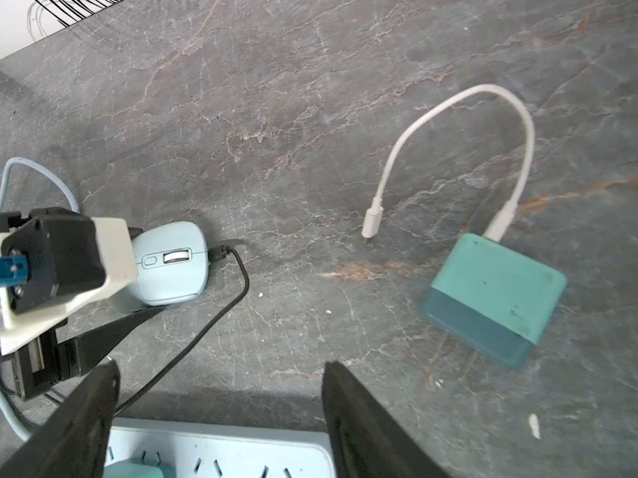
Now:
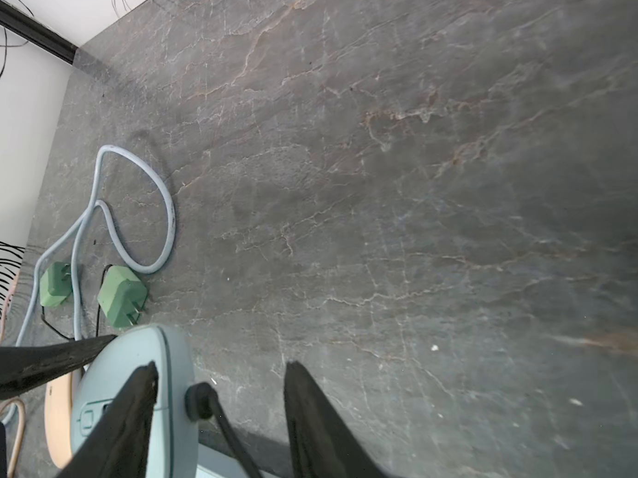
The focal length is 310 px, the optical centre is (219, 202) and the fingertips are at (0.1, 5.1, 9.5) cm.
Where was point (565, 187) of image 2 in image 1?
[327, 182]
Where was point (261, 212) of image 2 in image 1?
[152, 212]
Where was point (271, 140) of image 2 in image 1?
[162, 154]
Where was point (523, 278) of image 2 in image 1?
[307, 240]
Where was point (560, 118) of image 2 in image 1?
[326, 140]
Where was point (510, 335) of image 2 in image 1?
[300, 277]
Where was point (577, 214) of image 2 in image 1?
[332, 198]
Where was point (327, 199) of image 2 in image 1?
[199, 198]
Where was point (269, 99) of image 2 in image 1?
[162, 122]
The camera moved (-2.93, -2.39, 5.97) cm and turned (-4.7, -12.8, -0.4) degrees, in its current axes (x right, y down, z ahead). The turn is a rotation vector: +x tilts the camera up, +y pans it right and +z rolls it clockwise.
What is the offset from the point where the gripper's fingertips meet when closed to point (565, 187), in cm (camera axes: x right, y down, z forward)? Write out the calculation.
Match in image 1: (327, 182)
Lens distortion: small
Without the rotation = (327, 182) rotated by (4.7, 12.8, 0.4) degrees = (415, 153)
Disparity in x = 415 - 565 = -150 px
Pixels from centre = 415 - 219 = 196 px
Depth = (focal length * move right - pixels from centre * move ahead) / disparity = (310 * (-2.93) - 196 * 5.97) / (-150) = (-908.3 - 1170.12) / (-150) = -2078.42 / (-150) = 13.9 cm
Right of the camera = (x - centre x) * depth / focal length = (565 - 219) * 13.9 / 310 = 15.5 cm
Down from the camera = (y - centre y) * depth / focal length = (187 - 202) * 13.9 / 310 = -0.7 cm
From the fingertips = (right, down, depth) - fingertips = (15.5, -0.7, 13.9) - (0.1, 5.1, 9.5) = (15.4, -5.8, 4.4) cm
Between the fingers? no
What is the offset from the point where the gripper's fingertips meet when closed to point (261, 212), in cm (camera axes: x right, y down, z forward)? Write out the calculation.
Match in image 1: (152, 212)
Lens distortion: small
Without the rotation = (152, 212) rotated by (4.7, 12.8, 0.4) degrees = (222, 186)
Disparity in x = 222 - 261 = -39 px
Pixels from centre = 222 - 219 = 3 px
Depth = (focal length * move right - pixels from centre * move ahead) / disparity = (310 * (-2.93) - 3 * 5.97) / (-39) = (-908.3 - 17.91) / (-39) = -926.21 / (-39) = 23.7 cm
Right of the camera = (x - centre x) * depth / focal length = (261 - 219) * 23.7 / 310 = 3.2 cm
Down from the camera = (y - centre y) * depth / focal length = (212 - 202) * 23.7 / 310 = 0.8 cm
From the fingertips = (right, down, depth) - fingertips = (3.2, 0.8, 23.7) - (0.1, 5.1, 9.5) = (3.1, -4.3, 14.2) cm
Between the fingers? no
